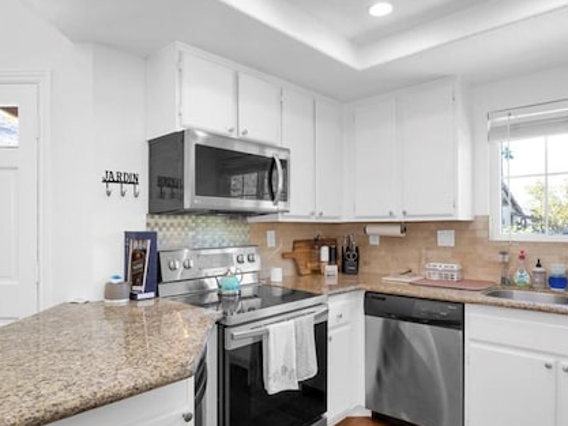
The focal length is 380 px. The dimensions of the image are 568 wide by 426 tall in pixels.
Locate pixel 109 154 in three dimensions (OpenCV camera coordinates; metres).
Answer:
(-0.97, -0.32, 2.06)

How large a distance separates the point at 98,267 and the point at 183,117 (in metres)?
0.93

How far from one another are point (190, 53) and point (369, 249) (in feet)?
7.01

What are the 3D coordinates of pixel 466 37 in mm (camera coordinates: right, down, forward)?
(976, -945, 2184)

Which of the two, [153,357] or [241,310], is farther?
[241,310]

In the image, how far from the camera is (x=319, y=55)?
2335 millimetres

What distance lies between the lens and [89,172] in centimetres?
199

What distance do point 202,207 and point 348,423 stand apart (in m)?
1.78

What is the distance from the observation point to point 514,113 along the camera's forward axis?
9.14ft

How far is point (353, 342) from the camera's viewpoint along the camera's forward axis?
258 cm

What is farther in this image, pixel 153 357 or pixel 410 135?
pixel 410 135

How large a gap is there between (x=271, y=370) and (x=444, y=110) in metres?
2.10

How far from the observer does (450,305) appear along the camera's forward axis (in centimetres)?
228

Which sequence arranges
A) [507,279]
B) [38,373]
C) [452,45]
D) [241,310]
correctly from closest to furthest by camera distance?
[38,373], [241,310], [452,45], [507,279]

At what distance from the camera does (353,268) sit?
10.6ft

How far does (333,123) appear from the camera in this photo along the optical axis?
3.15 m

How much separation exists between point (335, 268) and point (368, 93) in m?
1.38

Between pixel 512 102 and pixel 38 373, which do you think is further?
pixel 512 102

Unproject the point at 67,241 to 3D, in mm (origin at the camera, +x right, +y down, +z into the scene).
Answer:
(-1186, 158, 1993)

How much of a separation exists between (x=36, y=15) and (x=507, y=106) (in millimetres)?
3045

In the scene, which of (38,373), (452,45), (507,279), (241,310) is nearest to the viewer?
(38,373)

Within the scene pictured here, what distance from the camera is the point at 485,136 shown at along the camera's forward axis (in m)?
2.88

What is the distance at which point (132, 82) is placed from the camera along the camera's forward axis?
7.13ft
